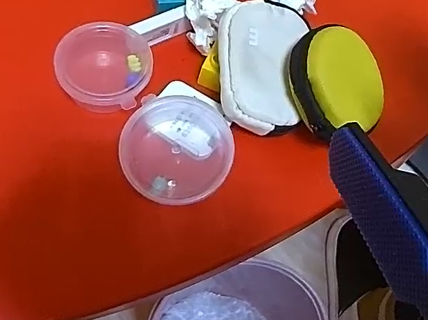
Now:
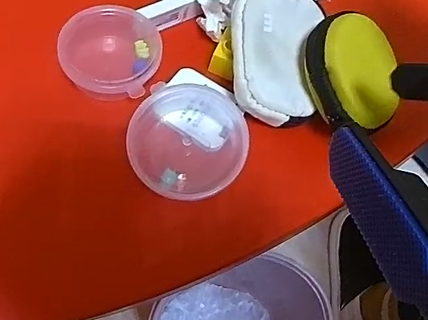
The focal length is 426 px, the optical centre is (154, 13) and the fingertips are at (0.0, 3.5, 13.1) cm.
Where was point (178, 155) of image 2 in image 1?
[168, 163]
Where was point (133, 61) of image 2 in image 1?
[125, 75]
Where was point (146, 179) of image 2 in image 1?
[137, 186]
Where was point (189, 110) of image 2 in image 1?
[178, 120]
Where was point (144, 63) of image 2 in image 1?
[136, 76]
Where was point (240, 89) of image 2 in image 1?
[226, 100]
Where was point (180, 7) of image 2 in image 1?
[171, 22]
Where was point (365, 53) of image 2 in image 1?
[348, 64]
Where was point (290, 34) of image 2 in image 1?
[275, 47]
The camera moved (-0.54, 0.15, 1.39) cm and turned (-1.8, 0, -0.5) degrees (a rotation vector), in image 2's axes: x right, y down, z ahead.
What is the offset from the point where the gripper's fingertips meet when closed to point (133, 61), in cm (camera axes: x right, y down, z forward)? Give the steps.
Same point in image 1: (125, 75)
Lens distortion: small
Corrected for the turn = (125, 75) rotated by (1.8, 0, 0.5) degrees = (125, 61)
Parallax in x = 125 - 133 = -8 px, too small to triangulate
Depth ≈ 24.4 cm
Right of the camera = (x - centre x) × depth / focal length = (133 - 154) × 24.4 / 426 = -1.2 cm
Down from the camera = (y - centre y) × depth / focal length = (61 - 13) × 24.4 / 426 = 2.7 cm
Offset = (right, down, depth) - fingertips = (-1.2, 2.7, 24.4) - (0.0, 3.5, 13.1) = (-1.2, -0.8, 11.3) cm
Would closing now pinch that exact spot? no
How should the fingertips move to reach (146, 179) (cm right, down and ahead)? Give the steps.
Same point in image 1: (137, 186)
Lens distortion: significant, but it mostly cancels in the depth
Corrected for the turn = (137, 186) rotated by (1.8, 0, 0.5) degrees = (136, 170)
Parallax in x = 136 - 146 = -10 px
Pixels from centre = 136 - 154 = -18 px
Depth = (focal length × move right - pixels from centre × move ahead) / parallax = (426 × (-0.54) - (-18) × 1.39) / (-10) = (-230.04 - (-25.02)) / (-10) = -205.02 / (-10) = 20.5 cm
Right of the camera ≈ -0.4 cm
Down from the camera ≈ 8.5 cm
Offset = (right, down, depth) - fingertips = (-0.4, 8.5, 20.5) - (0.0, 3.5, 13.1) = (-0.4, 5.0, 7.4) cm
Would closing now pinch that exact spot? no
